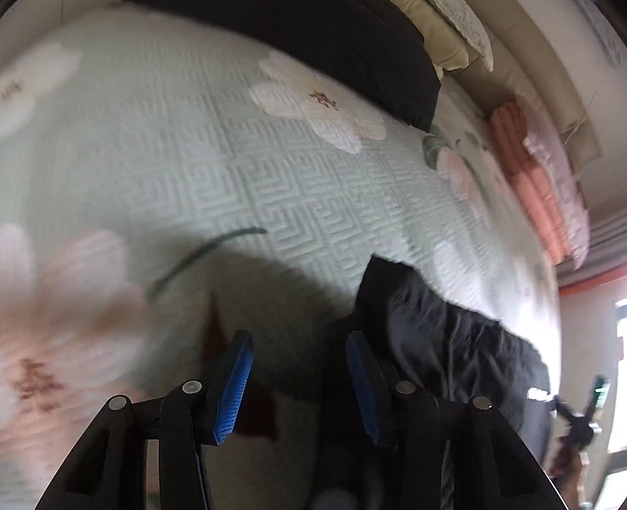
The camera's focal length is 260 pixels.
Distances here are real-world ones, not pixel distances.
Distance of pixel (139, 214) relative to pixel (101, 330)?
=> 0.078 m.
distance from camera to the green bedspread located at (222, 182)? Answer "NOT_FOUND" if you can't see it.
=> 0.182 m.
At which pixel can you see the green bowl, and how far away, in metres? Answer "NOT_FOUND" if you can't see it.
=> NOT_FOUND
I'm trying to figure out if pixel (245, 180) or pixel (280, 49) is closer to the camera. Which?
=> Pixel (245, 180).
